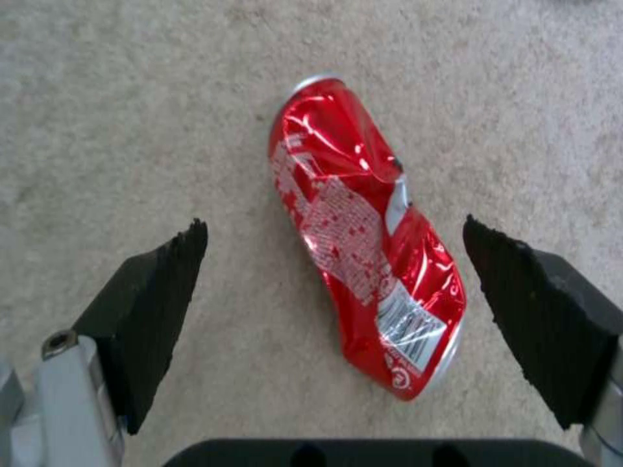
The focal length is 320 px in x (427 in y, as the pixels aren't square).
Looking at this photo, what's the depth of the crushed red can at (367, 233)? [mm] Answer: 135 millimeters
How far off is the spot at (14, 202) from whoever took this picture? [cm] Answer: 15.7 centimeters
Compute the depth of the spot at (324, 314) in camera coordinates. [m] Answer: 0.180 meters
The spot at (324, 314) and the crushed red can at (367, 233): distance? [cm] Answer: 5.9 centimeters
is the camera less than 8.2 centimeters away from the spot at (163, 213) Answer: no
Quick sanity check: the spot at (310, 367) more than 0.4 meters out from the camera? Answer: no
